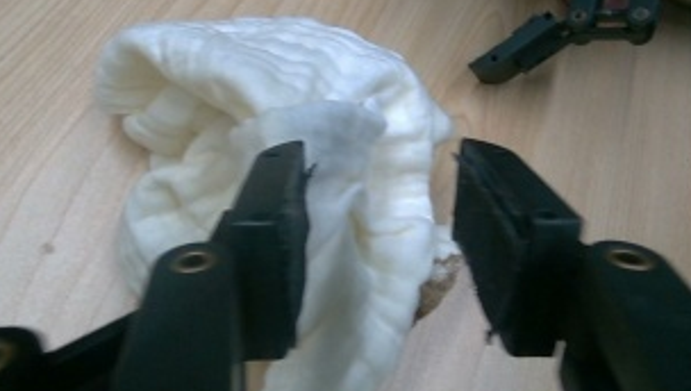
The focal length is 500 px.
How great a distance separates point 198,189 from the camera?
6.18 inches

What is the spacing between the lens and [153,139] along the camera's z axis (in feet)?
0.59

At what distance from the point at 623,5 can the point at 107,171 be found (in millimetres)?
228

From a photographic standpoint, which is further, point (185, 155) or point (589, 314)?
point (185, 155)

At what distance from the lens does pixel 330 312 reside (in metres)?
0.13

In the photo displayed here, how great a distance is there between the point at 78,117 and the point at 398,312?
0.14m

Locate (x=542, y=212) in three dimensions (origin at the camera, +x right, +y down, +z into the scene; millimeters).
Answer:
(31, 3, 77)

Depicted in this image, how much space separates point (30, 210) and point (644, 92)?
0.28 m

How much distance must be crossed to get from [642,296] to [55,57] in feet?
0.72

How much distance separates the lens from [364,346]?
0.424ft

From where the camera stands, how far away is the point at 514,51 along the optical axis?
212 mm

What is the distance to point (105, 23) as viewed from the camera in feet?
0.69

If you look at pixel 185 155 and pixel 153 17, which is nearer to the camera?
pixel 185 155

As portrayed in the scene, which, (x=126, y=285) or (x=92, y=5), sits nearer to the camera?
(x=126, y=285)

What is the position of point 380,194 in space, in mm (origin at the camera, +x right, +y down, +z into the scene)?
(11, 0, 160)

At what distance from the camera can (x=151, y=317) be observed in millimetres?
63

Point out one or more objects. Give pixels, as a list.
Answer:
- crumpled white cloth (321,130)

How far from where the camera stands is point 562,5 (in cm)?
27.6
